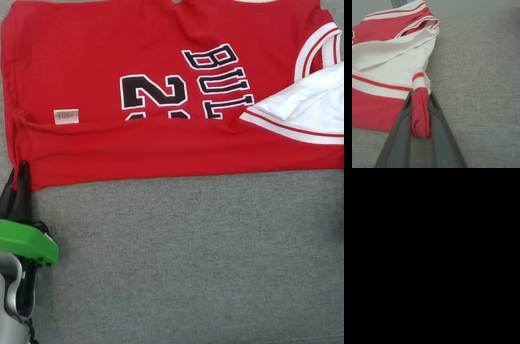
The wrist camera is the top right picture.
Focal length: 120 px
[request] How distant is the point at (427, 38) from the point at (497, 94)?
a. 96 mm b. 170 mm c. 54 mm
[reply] a. 96 mm
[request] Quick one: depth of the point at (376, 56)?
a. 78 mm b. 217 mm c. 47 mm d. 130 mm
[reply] d. 130 mm
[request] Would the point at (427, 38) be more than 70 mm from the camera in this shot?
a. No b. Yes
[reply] b. Yes
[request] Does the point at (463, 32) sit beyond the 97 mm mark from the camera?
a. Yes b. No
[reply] a. Yes
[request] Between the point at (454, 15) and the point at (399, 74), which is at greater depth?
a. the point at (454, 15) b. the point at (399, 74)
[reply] a. the point at (454, 15)
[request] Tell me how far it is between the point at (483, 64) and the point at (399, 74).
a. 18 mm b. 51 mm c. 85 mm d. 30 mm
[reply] c. 85 mm
